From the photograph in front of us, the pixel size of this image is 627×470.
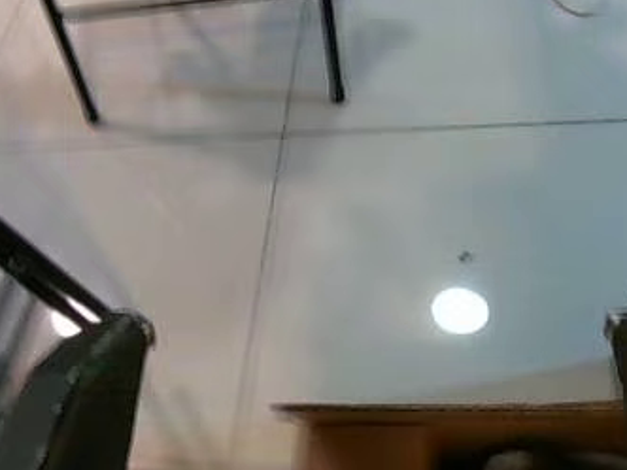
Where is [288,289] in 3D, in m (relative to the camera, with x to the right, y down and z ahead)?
(-0.031, 0.066, 0.936)

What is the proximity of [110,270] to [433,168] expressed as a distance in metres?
0.43

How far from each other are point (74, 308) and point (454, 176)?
1.624ft

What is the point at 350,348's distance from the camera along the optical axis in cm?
88.1

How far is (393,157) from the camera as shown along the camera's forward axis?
1027mm

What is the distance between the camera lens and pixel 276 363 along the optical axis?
2.899ft

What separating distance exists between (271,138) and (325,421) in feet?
2.09

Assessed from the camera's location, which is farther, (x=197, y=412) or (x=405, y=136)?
(x=405, y=136)

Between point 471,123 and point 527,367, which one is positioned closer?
point 527,367

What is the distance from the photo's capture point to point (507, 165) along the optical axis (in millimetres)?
993

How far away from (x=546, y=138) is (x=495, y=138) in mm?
65

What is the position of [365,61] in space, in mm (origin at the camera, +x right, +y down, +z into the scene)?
(76, -255, 1139)

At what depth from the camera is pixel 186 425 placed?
0.86 meters

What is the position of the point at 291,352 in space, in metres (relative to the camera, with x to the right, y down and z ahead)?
(-0.025, 0.135, 0.889)

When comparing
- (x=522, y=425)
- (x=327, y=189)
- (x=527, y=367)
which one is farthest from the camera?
(x=327, y=189)

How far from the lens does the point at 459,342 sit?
86.5cm

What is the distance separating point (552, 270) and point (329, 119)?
0.38 m

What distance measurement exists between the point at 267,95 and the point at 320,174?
174 mm

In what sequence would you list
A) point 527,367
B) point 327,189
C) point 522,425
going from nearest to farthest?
point 522,425
point 527,367
point 327,189

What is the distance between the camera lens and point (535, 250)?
915 mm

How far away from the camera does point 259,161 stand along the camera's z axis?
3.466 ft

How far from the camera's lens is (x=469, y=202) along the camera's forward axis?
0.97 meters

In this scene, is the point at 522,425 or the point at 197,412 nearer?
the point at 522,425
